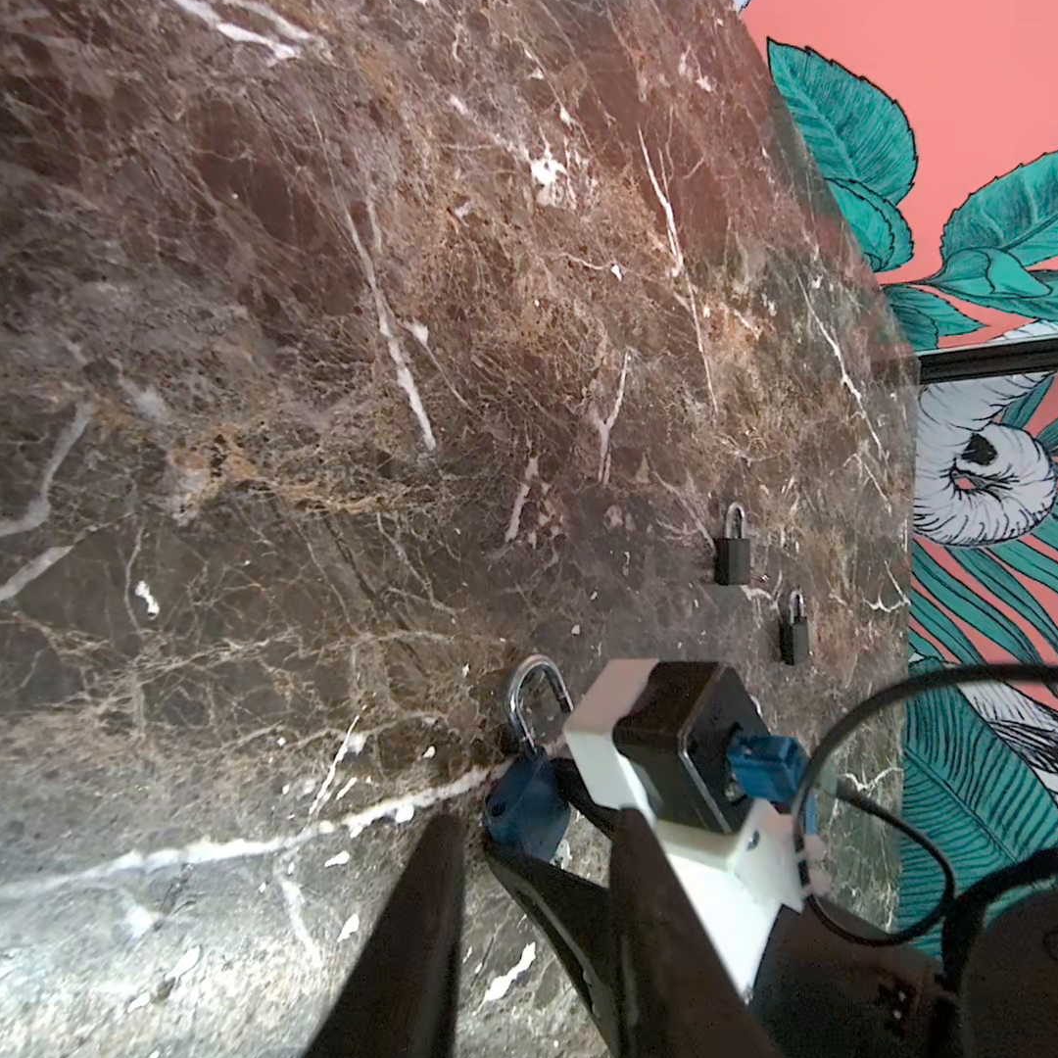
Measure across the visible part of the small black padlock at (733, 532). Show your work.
Physical size ≈ 5.4 cm
Edge pixels: (733, 503), (733, 585)
Size in the image = 585 - 503 = 82 px
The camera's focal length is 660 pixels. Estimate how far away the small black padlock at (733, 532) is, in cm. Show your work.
Distance = focal length * physical size / size in the image = 660 * 5.4 / 82 = 43.5 cm
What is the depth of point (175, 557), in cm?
18.6
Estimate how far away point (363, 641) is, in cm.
23.0
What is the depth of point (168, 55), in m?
0.19
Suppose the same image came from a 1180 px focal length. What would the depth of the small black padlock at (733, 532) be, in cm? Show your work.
Distance = focal length * physical size / size in the image = 1180 * 5.4 / 82 = 77.7 cm
